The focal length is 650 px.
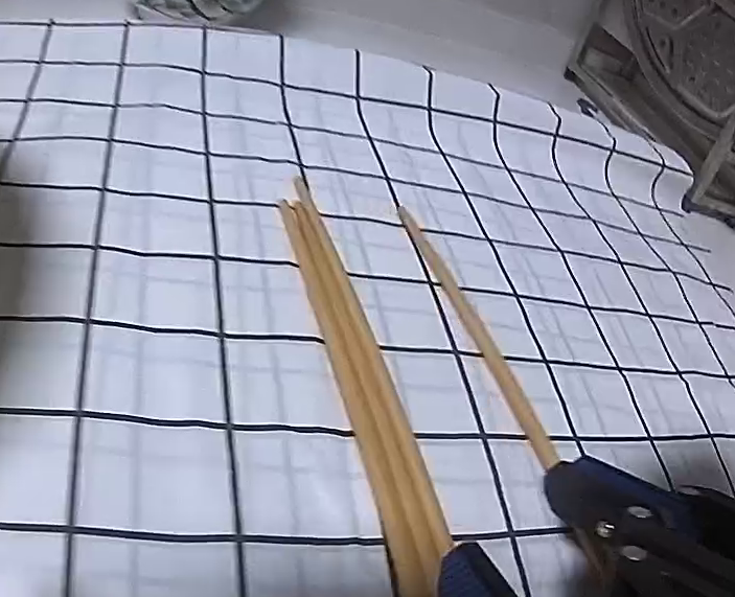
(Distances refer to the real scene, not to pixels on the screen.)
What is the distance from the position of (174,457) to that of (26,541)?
5.1 cm

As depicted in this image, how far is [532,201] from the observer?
1.245 ft

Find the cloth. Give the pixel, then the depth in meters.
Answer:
(166,321), 0.218 meters

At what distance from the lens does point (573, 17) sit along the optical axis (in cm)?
59.3

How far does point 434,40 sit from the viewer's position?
0.559m

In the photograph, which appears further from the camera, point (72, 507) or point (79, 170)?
point (79, 170)

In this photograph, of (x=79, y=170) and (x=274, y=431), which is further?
(x=79, y=170)

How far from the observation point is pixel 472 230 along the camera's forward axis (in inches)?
12.95

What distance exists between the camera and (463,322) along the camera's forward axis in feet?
0.894

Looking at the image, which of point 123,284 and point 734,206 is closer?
point 123,284

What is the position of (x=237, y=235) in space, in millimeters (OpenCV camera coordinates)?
(-53, -26, 262)

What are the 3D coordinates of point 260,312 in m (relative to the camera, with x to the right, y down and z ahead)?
(-0.040, 0.005, 0.236)

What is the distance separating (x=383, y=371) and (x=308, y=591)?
0.088 m

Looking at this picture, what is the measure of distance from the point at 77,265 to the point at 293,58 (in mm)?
214

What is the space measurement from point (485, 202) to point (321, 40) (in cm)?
20.6

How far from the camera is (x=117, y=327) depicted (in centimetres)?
20.7

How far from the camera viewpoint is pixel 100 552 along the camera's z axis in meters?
0.150

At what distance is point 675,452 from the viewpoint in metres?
0.267
